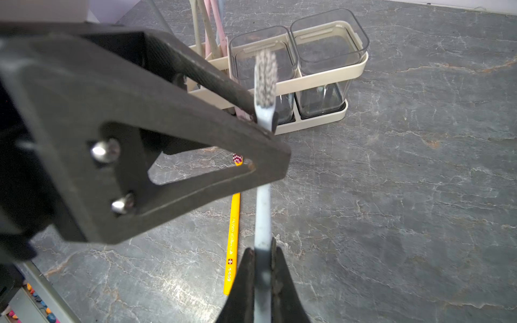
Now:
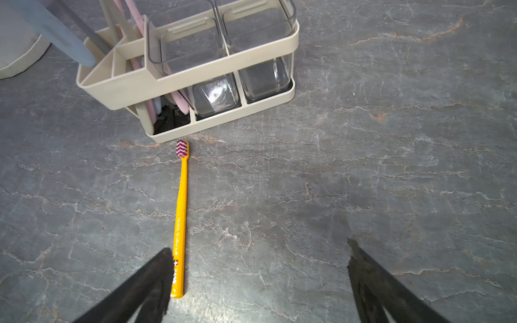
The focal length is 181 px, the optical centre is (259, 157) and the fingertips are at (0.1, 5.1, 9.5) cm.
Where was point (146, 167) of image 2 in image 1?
[202, 169]
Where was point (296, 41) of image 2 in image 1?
[362, 68]
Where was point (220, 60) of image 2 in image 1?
[292, 80]
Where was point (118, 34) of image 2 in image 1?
[203, 52]
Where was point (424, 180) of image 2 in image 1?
[483, 211]
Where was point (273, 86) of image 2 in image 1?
[326, 105]
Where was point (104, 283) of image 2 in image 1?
[161, 271]
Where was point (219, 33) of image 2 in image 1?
[291, 56]
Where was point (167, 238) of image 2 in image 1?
[220, 237]
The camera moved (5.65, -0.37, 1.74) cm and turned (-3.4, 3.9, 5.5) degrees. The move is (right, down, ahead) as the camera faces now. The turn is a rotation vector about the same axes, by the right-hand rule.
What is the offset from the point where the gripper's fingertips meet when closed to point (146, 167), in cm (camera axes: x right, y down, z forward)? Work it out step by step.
In image 1: (202, 169)
Lens distortion: small
Without the rotation = (202, 169) rotated by (3.4, -3.9, -5.5) degrees = (189, 165)
Disparity in x = 189 − 146 = 43 px
Pixels from centre = 189 − 259 = -70 px
Depth = (focal length × move right − pixels from centre × move ahead) ÷ disparity = (181 × 5.65 − (-70) × 1.74) ÷ 43 = (1022.65 − (-121.8)) ÷ 43 = 1144.45 ÷ 43 = 26.6 cm
Right of the camera = (x − centre x) × depth ÷ focal length = (146 − 259) × 26.6 ÷ 181 = -16.6 cm
Down from the camera = (y − centre y) × depth ÷ focal length = (167 − 157) × 26.6 ÷ 181 = 1.5 cm
Offset = (right, down, depth) − fingertips = (-16.6, 1.5, 26.6) − (0.1, 5.1, 9.5) = (-16.7, -3.6, 17.1) cm
Would the fingertips close on that exact spot? no
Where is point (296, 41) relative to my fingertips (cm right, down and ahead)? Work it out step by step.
In image 1: (362, 68)
Lens distortion: small
Without the rotation = (362, 68) rotated by (3.4, -3.9, -5.5) degrees = (340, 49)
Disparity in x = 340 − 296 = 44 px
Pixels from centre = 340 − 259 = 81 px
Depth = (focal length × move right − pixels from centre × move ahead) ÷ disparity = (181 × 5.65 − 81 × 1.74) ÷ 44 = (1022.65 − 140.94) ÷ 44 = 881.71 ÷ 44 = 20.0 cm
Right of the camera ≈ 4.1 cm
Down from the camera ≈ -11.9 cm
Offset = (right, down, depth) − fingertips = (4.1, -11.9, 20.0) − (0.1, 5.1, 9.5) = (4.0, -17.0, 10.5) cm
Would the fingertips close on that exact spot? no
